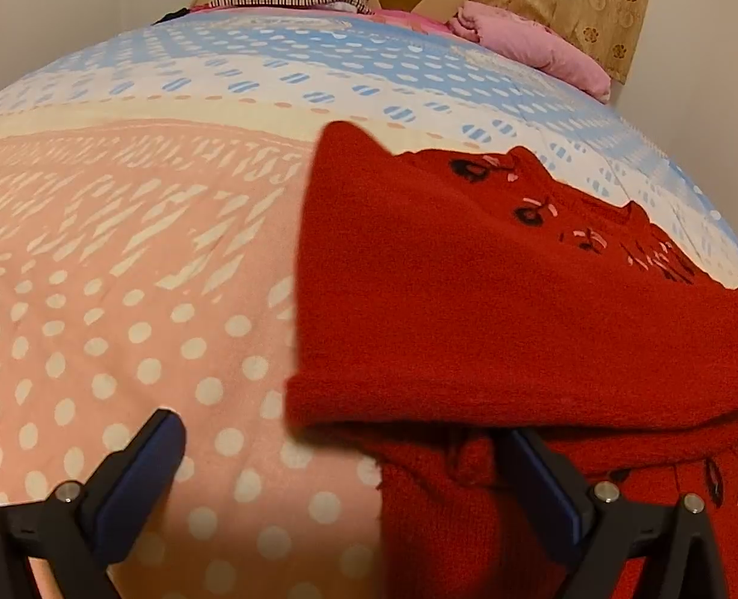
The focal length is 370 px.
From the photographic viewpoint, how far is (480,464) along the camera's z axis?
0.098 meters

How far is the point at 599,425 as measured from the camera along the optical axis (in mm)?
103

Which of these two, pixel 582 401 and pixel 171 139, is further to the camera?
pixel 171 139

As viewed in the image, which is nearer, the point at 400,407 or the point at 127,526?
the point at 127,526

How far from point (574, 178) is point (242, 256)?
1.066ft

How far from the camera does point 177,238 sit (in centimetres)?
15.6

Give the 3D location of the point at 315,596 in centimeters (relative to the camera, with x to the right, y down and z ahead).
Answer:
(-1.2, 8.1, 7.5)

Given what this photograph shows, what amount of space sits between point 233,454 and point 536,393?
0.093 metres

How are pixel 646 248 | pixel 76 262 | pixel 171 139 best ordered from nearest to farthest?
pixel 76 262, pixel 171 139, pixel 646 248

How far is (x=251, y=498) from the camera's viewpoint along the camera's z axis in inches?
3.57

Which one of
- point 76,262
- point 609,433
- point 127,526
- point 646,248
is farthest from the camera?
point 646,248

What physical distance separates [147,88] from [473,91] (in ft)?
1.380

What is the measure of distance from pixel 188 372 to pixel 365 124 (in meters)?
0.237

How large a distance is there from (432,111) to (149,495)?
36.5 centimetres

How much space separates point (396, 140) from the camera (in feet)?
0.865

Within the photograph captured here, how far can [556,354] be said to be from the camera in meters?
0.116

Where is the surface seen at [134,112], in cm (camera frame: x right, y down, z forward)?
(-19.9, -16.7, 24.2)

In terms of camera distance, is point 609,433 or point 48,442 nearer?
point 48,442

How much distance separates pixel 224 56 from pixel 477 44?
0.926 m

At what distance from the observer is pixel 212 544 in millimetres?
78

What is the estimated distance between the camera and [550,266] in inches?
5.66

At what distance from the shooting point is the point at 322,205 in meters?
0.152

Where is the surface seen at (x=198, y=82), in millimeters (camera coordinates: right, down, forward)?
(-165, -221, 294)
